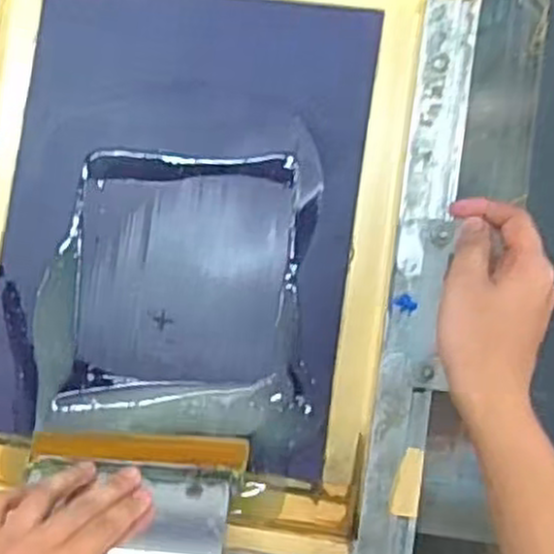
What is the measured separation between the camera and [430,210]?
57.0cm

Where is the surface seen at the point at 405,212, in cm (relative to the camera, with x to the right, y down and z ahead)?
(9.0, -4.6, 57.2)

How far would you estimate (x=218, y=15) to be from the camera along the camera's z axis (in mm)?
604

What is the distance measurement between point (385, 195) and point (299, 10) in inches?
6.23

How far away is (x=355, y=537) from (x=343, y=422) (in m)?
0.082

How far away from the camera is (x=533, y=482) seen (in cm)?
43.0

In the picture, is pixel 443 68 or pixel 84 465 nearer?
pixel 84 465

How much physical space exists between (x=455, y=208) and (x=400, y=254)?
0.166ft

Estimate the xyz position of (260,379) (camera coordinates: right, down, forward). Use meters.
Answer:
(-0.013, 0.077, 0.571)

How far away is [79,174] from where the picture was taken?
0.590 metres

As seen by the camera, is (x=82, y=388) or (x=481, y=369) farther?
(x=82, y=388)

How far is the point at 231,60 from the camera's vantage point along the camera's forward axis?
60.4cm

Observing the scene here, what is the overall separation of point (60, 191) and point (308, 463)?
281mm

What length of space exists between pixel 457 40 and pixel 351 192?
13.2cm

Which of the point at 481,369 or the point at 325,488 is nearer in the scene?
the point at 481,369

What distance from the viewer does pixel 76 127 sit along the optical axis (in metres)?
0.595

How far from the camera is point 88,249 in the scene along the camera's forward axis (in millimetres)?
584

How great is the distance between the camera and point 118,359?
57.5cm

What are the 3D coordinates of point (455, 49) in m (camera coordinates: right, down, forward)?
(0.128, -0.165, 0.588)

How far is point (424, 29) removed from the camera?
59.2 cm

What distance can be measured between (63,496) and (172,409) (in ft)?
0.390
